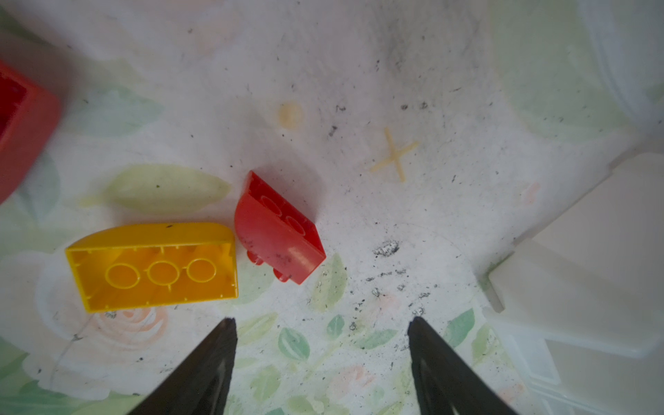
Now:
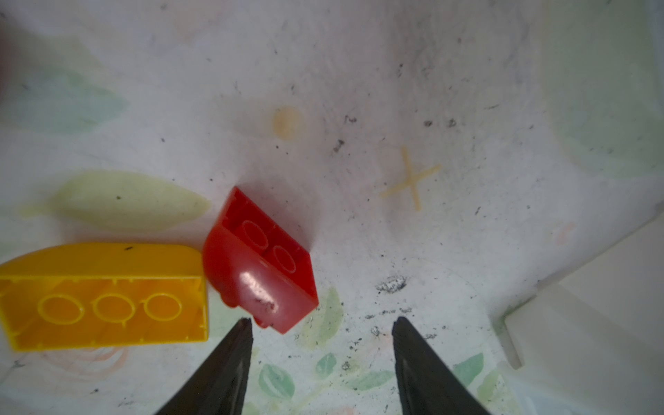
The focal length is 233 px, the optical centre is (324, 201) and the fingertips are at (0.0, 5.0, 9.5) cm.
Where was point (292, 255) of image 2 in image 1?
[301, 224]
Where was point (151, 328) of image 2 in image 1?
[192, 289]
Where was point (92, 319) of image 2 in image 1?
[146, 283]
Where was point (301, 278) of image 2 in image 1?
[311, 239]
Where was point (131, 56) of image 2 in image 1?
[166, 71]
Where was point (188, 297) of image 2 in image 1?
[221, 261]
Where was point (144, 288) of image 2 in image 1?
[186, 255]
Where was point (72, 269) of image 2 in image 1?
[131, 241]
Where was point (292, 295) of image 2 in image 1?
[305, 249]
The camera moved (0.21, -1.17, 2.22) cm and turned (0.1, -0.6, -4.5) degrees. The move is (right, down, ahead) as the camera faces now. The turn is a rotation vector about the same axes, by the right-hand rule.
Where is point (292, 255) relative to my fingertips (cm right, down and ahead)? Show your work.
Same point in image 1: (301, 224)
Lens distortion: small
Without the rotation = (301, 224) rotated by (-0.1, 0.6, 4.5) degrees = (302, 223)
Parallax in y = 223 − 255 = -32 px
Pixels from centre = 223 − 201 = 22 px
Depth = (focal length × move down − pixels from centre × move ahead) / parallax = (233 × (-1.17) − 22 × 2.22) / (-32) = (-272.61 − 48.84) / (-32) = -321.45 / (-32) = 10.0 cm
Right of the camera = (x − centre x) × depth / focal length = (292 − 324) × 10.0 / 233 = -1.4 cm
Down from the camera = (y − centre y) × depth / focal length = (255 − 201) × 10.0 / 233 = 2.3 cm
Offset = (right, down, depth) − fingertips = (-1.4, 2.3, 10.0) − (0.0, 5.0, 9.5) = (-1.4, -2.7, 0.5) cm
Between the fingers? no
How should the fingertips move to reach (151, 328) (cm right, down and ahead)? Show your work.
Same point in image 1: (192, 289)
Lens distortion: small
Without the rotation = (192, 289) rotated by (-0.1, 0.6, 4.5) degrees = (189, 278)
Parallax in y = 278 − 328 = -50 px
Pixels from centre = 278 − 201 = 77 px
Depth = (focal length × move down − pixels from centre × move ahead) / parallax = (233 × (-1.17) − 77 × 2.22) / (-50) = (-272.61 − 170.94) / (-50) = -443.55 / (-50) = 8.9 cm
Right of the camera ≈ -6.6 cm
Down from the camera ≈ 4.6 cm
Offset = (right, down, depth) − fingertips = (-6.6, 4.6, 8.9) − (0.0, 5.0, 9.5) = (-6.6, -0.4, -0.6) cm
Between the fingers? no
